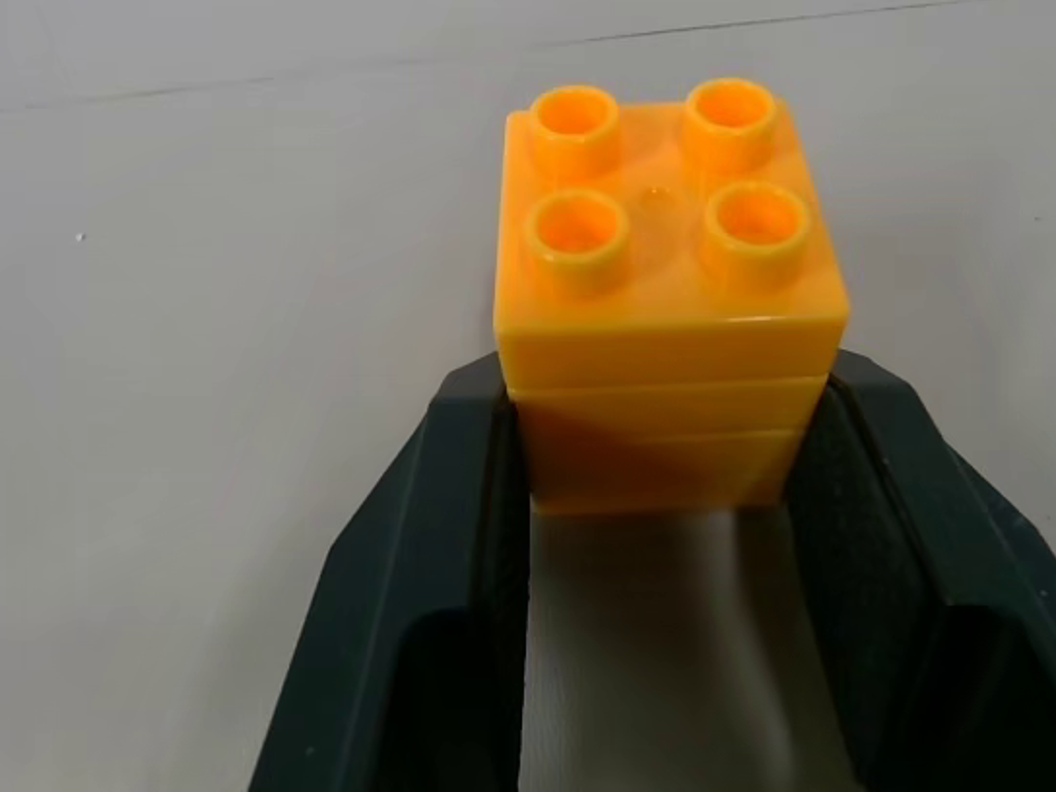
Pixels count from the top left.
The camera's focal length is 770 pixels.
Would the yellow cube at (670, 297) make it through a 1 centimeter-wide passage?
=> Nope.
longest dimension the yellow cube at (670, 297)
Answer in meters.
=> About 0.046 meters.
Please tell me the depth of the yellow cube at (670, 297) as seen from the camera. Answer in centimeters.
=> About 6.9 centimeters.
